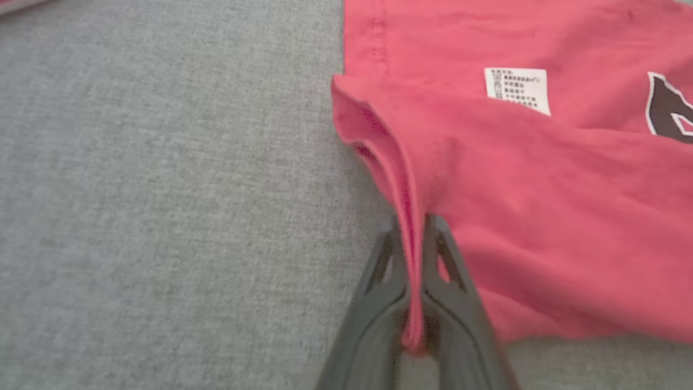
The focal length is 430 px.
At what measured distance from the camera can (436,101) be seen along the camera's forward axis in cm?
13.5

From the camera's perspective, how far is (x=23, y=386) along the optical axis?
102 millimetres

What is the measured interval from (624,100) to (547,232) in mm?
84

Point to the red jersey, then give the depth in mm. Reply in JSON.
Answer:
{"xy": [640, 224], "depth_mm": 128}

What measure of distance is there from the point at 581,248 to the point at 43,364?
13.9 cm

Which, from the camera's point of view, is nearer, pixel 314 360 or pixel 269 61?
pixel 314 360

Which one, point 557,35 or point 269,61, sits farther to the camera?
point 557,35

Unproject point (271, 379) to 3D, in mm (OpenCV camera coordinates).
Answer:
(-18, 44, 109)

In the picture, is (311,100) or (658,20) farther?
(658,20)

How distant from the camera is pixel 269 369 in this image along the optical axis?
110mm

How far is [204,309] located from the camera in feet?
0.373

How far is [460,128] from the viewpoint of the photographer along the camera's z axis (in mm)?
134

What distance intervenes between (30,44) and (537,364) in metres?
0.185

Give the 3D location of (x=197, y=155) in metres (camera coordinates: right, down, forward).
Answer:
(-0.044, -0.012, 0.133)

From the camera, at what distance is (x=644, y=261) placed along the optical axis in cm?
12.3

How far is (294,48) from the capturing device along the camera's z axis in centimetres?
16.2

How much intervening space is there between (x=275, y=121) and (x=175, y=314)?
6.3 centimetres

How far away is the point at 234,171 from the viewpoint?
0.432 feet
